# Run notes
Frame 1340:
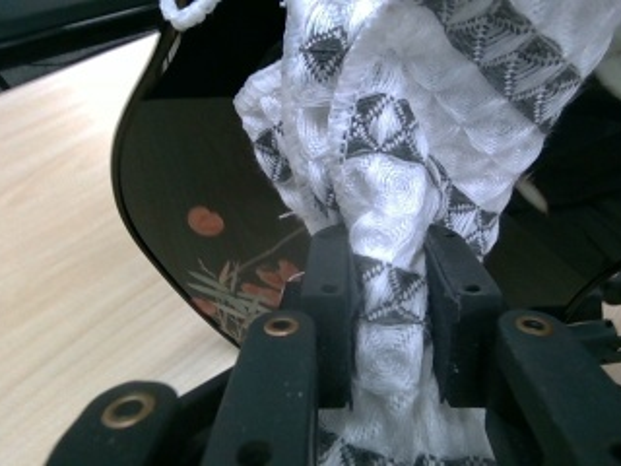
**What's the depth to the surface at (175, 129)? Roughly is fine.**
14 centimeters.

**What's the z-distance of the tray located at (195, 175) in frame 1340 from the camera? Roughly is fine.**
15 centimeters.

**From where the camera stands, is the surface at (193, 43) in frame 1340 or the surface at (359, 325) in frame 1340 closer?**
The surface at (359, 325) in frame 1340.

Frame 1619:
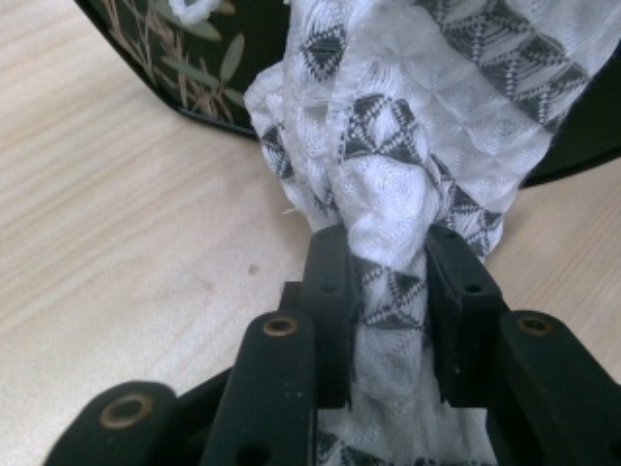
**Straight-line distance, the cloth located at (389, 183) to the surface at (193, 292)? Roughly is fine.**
8 centimeters.

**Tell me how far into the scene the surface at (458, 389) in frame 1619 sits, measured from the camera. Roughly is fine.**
7 centimeters.

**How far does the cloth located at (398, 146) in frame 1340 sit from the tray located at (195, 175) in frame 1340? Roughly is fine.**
9 centimeters.

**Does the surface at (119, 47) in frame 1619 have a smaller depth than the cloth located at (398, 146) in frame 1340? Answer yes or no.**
No.

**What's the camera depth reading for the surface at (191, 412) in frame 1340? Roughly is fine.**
7 centimeters.

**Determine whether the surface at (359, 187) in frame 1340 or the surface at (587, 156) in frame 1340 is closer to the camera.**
The surface at (359, 187) in frame 1340.

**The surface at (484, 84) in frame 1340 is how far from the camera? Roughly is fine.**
8 centimeters.

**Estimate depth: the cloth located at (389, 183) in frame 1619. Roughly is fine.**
8 centimeters.

